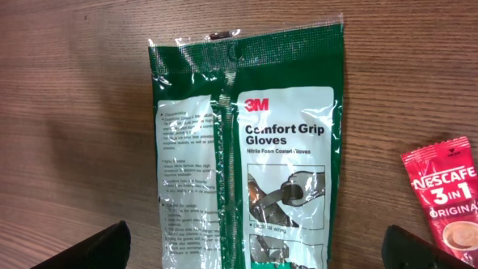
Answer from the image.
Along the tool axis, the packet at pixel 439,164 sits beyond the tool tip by 5.3 centimeters.
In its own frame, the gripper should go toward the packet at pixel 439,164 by 10.0 centimeters right and 0.0 centimeters up.
